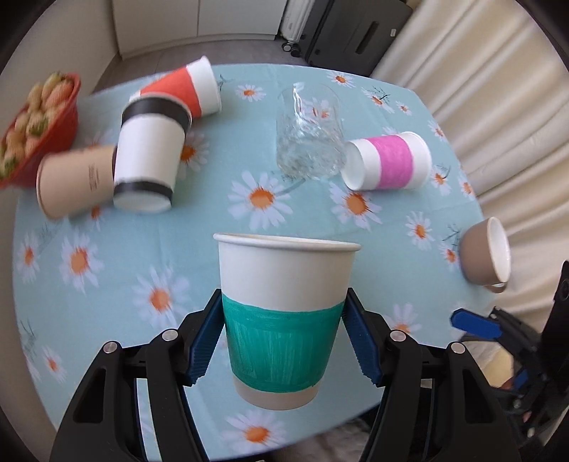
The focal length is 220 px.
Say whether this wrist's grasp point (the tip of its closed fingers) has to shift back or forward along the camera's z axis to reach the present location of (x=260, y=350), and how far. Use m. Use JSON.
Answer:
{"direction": "back", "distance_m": 0.044}

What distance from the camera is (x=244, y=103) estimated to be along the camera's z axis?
24.2 centimetres

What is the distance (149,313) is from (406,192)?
33.2cm

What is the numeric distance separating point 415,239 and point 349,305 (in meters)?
0.200

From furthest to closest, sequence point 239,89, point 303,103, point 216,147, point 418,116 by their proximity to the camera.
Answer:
1. point 418,116
2. point 239,89
3. point 216,147
4. point 303,103

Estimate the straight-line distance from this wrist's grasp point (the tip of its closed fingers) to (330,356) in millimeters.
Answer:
104

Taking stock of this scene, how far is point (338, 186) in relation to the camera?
0.238 metres

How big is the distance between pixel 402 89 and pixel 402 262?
417 mm

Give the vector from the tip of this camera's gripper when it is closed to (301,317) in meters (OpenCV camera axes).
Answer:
(0.007, -0.003, -0.046)

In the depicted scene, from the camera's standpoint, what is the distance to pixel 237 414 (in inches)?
5.82

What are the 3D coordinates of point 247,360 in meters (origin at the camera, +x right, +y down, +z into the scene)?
(-0.018, 0.058, 0.090)

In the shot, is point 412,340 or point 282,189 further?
point 282,189

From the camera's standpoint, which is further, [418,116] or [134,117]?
[418,116]

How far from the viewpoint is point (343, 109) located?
28.3cm

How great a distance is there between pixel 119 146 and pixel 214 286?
0.150 metres

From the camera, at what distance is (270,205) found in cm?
21.1

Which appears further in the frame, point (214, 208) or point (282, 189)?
point (282, 189)

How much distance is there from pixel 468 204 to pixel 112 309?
0.553m

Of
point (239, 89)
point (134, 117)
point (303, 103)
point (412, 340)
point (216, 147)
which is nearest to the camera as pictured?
point (412, 340)

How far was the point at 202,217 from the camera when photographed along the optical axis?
192 mm

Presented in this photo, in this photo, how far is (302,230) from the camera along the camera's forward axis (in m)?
0.213

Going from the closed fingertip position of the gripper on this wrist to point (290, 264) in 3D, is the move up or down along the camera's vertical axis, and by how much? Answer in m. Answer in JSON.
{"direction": "up", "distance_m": 0.025}

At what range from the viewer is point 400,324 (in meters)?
0.210

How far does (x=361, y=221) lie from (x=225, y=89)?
0.250 metres

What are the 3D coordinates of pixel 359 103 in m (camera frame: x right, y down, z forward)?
(0.122, -0.222, 0.300)

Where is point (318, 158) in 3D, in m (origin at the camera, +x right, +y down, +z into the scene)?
(0.030, -0.074, 0.193)

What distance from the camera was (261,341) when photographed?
0.282ft
